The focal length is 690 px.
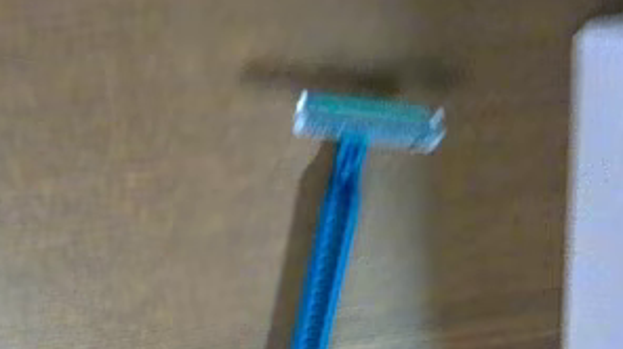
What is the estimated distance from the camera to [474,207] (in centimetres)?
24.5

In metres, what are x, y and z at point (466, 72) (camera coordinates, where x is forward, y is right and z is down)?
(0.231, 0.047, -0.031)

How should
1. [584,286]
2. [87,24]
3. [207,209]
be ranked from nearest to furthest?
[87,24], [207,209], [584,286]

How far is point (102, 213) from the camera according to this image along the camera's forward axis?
22.3 centimetres

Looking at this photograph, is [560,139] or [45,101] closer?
[45,101]

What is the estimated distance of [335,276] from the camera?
23.2 centimetres

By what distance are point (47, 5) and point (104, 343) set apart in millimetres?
118

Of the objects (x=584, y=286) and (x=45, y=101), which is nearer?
(x=45, y=101)

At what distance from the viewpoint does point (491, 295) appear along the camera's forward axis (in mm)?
255

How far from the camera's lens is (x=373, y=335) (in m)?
0.252

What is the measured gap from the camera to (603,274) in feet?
0.796

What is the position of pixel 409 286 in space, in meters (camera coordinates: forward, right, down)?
(0.249, 0.033, 0.040)

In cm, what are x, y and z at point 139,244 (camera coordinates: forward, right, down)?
(22.8, -5.9, 2.4)

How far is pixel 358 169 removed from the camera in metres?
0.227

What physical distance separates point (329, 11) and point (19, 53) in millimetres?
97

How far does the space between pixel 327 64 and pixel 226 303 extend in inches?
3.49

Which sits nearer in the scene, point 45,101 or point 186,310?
point 45,101

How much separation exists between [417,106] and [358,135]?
22mm

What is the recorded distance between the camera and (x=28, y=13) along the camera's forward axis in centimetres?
20.3

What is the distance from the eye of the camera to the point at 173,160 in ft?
0.729

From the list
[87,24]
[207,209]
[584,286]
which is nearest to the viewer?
[87,24]

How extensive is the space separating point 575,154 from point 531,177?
1.5 centimetres

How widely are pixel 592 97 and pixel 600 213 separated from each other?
0.037m
